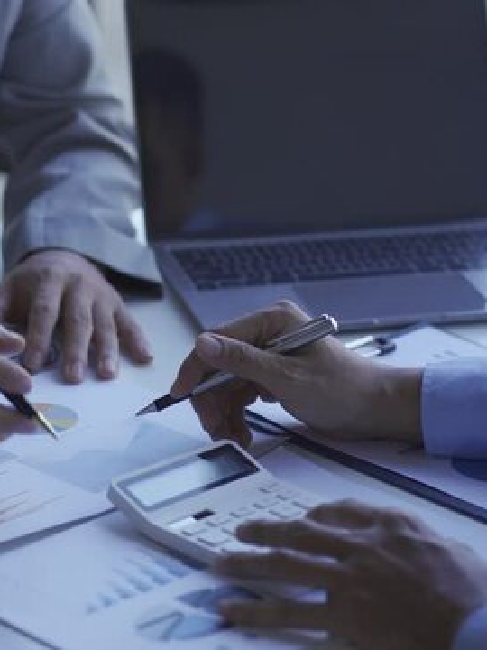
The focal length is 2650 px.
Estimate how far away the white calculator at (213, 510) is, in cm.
173.1
